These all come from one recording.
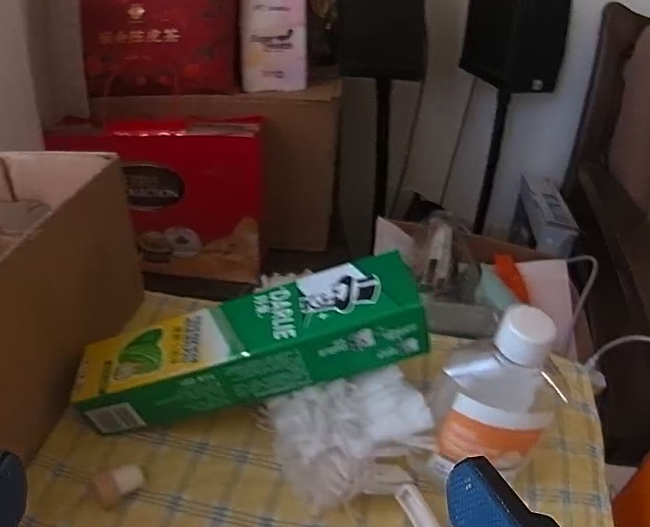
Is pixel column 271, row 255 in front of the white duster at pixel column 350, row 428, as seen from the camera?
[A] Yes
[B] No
B
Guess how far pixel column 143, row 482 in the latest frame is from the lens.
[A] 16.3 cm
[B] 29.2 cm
B
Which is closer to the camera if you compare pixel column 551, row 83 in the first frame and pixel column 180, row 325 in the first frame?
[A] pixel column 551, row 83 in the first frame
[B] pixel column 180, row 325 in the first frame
B
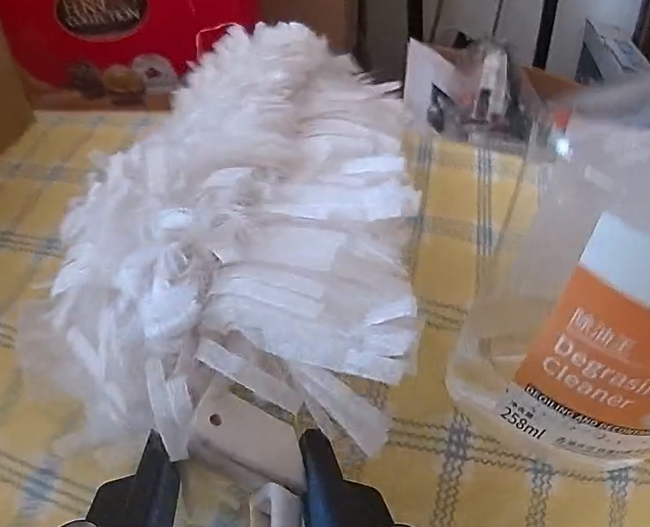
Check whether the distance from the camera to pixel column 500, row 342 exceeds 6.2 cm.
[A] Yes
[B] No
A
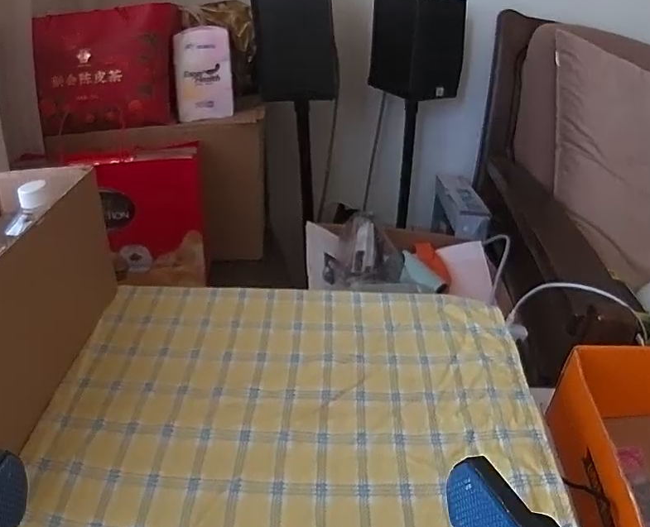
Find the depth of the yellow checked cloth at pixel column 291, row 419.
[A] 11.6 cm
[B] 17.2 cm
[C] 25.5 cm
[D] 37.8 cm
D
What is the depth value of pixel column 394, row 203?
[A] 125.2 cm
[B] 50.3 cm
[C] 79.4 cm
A
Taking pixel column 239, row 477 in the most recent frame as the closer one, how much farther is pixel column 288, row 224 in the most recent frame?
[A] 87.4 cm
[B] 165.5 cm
A
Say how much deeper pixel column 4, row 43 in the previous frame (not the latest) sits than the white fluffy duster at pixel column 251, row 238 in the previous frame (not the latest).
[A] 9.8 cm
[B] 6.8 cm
A
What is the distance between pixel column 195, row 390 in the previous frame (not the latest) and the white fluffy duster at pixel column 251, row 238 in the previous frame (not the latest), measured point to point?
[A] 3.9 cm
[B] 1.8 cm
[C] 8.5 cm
A
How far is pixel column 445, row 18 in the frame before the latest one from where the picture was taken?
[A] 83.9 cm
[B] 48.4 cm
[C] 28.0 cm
A
